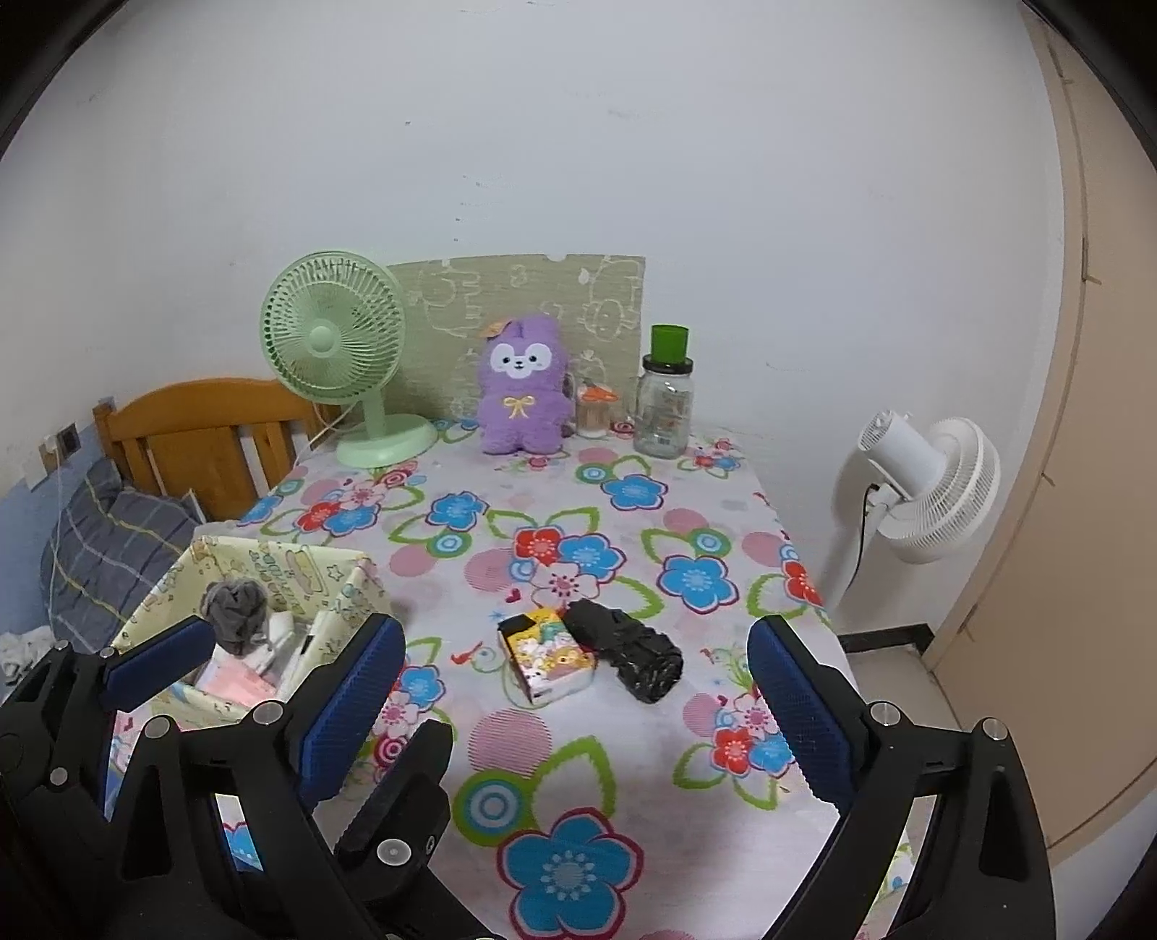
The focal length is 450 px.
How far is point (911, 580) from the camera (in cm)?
97.6
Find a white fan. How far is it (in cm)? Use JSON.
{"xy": [930, 489], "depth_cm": 58.3}
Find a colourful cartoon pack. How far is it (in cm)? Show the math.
Position in the image: (550, 656)
Opposite edges: (512, 668), (576, 640)
Apparent span = √((576 - 512)² + (668 - 640)²) = 70 px
True span ≈ 5.2 cm
Distance from the camera = focal length · true span / apparent span = 450 · 5.2 / 70 = 33.4 cm
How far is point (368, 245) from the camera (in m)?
0.611
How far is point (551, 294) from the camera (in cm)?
66.4
